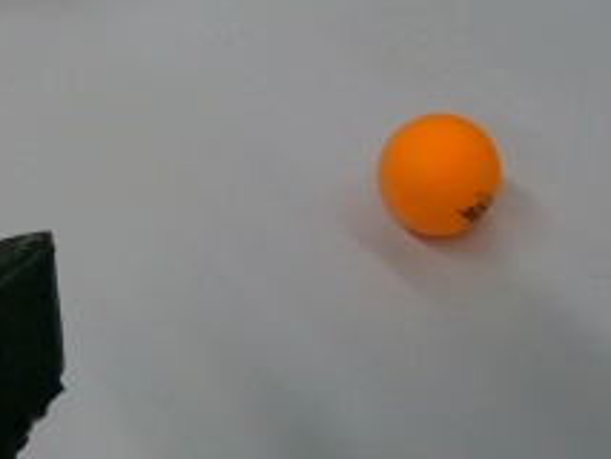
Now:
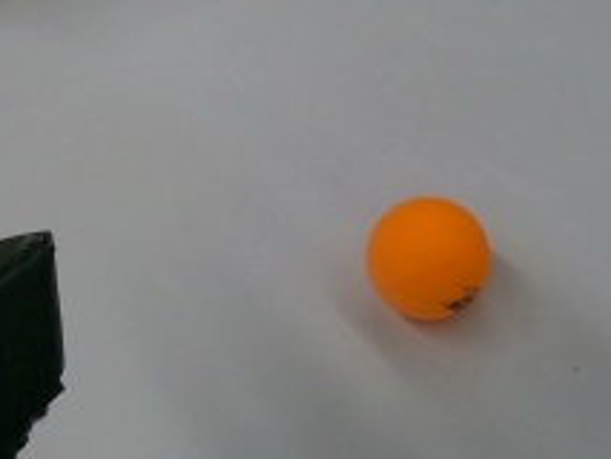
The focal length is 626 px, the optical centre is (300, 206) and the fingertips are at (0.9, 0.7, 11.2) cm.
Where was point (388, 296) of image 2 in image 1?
[400, 211]
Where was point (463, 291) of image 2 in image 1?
[476, 197]
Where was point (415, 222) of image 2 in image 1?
[425, 137]
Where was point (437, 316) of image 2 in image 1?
[448, 232]
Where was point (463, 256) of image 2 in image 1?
[473, 164]
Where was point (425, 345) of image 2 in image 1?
[440, 261]
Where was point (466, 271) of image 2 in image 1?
[477, 180]
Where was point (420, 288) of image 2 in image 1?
[432, 198]
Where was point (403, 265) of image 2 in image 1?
[414, 178]
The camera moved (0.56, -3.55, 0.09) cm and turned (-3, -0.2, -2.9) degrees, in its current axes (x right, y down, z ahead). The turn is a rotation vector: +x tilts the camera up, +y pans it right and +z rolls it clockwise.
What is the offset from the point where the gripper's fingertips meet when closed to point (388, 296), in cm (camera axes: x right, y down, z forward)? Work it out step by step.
Same point in image 1: (400, 211)
Lens distortion: small
Without the rotation = (400, 211) rotated by (3, 0.2, 2.9) degrees = (403, 183)
Disparity in y = 183 - 296 = -113 px
Pixels from centre = 183 - 206 = -23 px
Depth = (focal length * move down - pixels from centre * move ahead) / disparity = (626 * (-3.55) - (-23) * 0.09) / (-113) = (-2222.3 - (-2.07)) / (-113) = -2220.23 / (-113) = 19.6 cm
Right of the camera = (x - centre x) * depth / focal length = (388 - 300) * 19.6 / 626 = 2.8 cm
Down from the camera = (y - centre y) * depth / focal length = (296 - 206) * 19.6 / 626 = 2.8 cm
From the fingertips = (right, down, depth) - fingertips = (2.8, 2.8, 19.6) - (0.9, 0.7, 11.2) = (1.9, 2.1, 8.4) cm
Between the fingers? no
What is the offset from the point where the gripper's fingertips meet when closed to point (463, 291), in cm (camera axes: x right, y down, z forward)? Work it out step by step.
Same point in image 1: (476, 197)
Lens distortion: small
Without the rotation = (476, 197) rotated by (3, 0.2, 2.9) degrees = (480, 173)
Disparity in y = 173 - 291 = -118 px
Pixels from centre = 173 - 206 = -33 px
Depth = (focal length * move down - pixels from centre * move ahead) / disparity = (626 * (-3.55) - (-33) * 0.09) / (-118) = (-2222.3 - (-2.97)) / (-118) = -2219.33 / (-118) = 18.8 cm
Right of the camera = (x - centre x) * depth / focal length = (463 - 300) * 18.8 / 626 = 4.9 cm
Down from the camera = (y - centre y) * depth / focal length = (291 - 206) * 18.8 / 626 = 2.6 cm
From the fingertips = (right, down, depth) - fingertips = (4.9, 2.6, 18.8) - (0.9, 0.7, 11.2) = (4.0, 1.9, 7.6) cm
Between the fingers? no
